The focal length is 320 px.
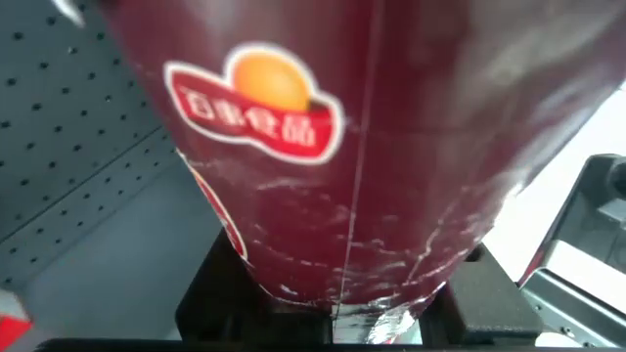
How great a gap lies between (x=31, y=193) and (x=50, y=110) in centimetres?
7.3

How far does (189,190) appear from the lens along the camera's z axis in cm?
35.2

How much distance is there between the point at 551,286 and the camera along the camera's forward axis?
1.183 feet

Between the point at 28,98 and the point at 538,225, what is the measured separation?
0.564 m

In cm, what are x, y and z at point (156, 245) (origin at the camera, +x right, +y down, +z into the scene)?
(-15.4, 6.6, 31.3)

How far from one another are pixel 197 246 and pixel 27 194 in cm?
14.3

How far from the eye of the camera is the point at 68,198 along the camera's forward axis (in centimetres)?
28.9

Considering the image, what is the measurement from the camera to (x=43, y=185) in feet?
0.882

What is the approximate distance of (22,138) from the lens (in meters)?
0.244

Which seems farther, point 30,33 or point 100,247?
point 100,247

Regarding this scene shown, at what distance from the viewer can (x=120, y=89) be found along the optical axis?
289 millimetres

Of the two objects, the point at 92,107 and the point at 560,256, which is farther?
the point at 560,256

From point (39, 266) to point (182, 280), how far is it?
0.135 metres

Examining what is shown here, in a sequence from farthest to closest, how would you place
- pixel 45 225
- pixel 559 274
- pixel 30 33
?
1. pixel 559 274
2. pixel 45 225
3. pixel 30 33

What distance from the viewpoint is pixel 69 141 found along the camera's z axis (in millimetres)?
271

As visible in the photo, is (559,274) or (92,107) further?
(559,274)

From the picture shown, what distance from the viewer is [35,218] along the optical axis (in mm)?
274

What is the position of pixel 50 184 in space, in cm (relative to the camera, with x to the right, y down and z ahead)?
(-22.7, 0.5, 27.2)

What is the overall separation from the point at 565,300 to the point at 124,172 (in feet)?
1.625

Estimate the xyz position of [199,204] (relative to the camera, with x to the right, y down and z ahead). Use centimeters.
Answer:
(-12.2, 2.8, 34.0)

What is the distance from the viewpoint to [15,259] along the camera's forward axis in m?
0.276

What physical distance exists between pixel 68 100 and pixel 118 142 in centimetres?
5.7

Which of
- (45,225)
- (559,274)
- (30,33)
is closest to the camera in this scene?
(30,33)
